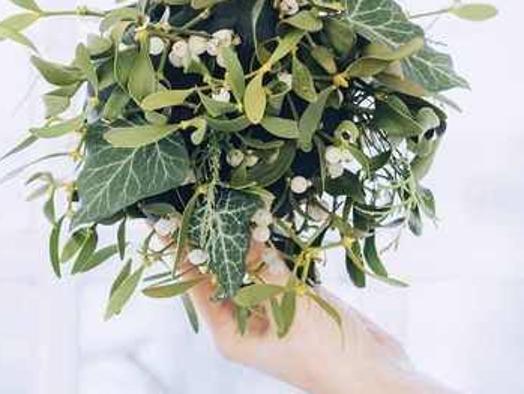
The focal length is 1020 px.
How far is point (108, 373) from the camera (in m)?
1.096
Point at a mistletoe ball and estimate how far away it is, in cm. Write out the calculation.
Position in the image: (239, 112)
Edges: (9, 175), (491, 12)
Size in pixels = sqrt((491 - 9)^2 + (175 - 12)^2) = 509 px
True size ≈ 36.4 cm
Distance = focal length * true size / size in pixels = 1020 * 36.4 / 509 = 72.9 cm
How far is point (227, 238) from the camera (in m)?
0.706
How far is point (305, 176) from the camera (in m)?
0.759
